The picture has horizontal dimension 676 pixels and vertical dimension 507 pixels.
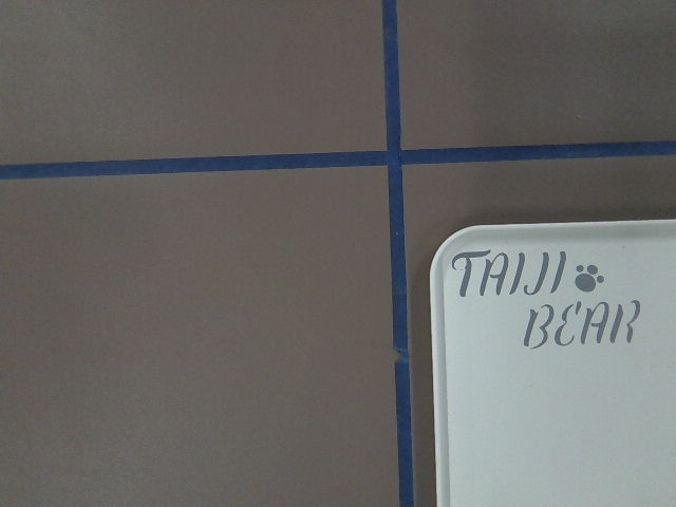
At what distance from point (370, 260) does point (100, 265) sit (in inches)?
7.31

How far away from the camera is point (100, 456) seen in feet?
1.12

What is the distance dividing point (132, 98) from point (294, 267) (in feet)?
0.52

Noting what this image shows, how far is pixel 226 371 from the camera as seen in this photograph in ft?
1.12

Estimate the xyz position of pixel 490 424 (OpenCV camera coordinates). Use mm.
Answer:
(104, 115, 337)

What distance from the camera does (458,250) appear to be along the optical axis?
1.097 ft

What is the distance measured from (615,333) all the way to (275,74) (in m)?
0.29

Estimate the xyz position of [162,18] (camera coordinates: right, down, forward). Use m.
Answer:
(-0.120, -0.162, 0.334)

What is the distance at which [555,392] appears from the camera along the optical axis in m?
0.34

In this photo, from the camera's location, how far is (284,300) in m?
0.34

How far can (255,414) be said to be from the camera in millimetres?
341

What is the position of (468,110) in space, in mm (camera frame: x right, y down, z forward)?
(89, -100, 336)

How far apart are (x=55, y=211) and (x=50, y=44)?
0.11 m

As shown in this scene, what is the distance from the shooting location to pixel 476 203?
337 mm

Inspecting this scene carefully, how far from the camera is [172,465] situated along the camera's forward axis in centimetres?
34.1

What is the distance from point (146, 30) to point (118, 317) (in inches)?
7.79

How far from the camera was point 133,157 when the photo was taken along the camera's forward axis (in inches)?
13.25

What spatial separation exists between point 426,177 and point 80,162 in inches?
9.34
